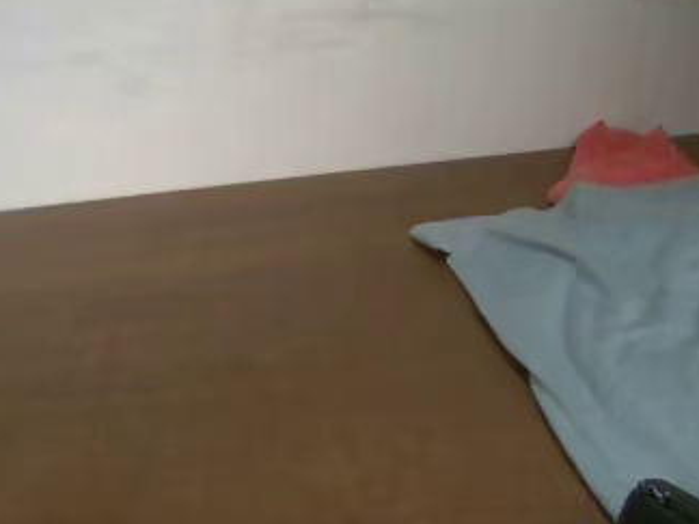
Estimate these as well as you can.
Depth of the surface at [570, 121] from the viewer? about 0.644 m
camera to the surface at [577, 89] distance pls about 0.629 m
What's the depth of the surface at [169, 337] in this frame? about 0.424 m
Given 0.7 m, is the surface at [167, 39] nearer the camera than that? yes
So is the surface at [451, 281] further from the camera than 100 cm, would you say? no
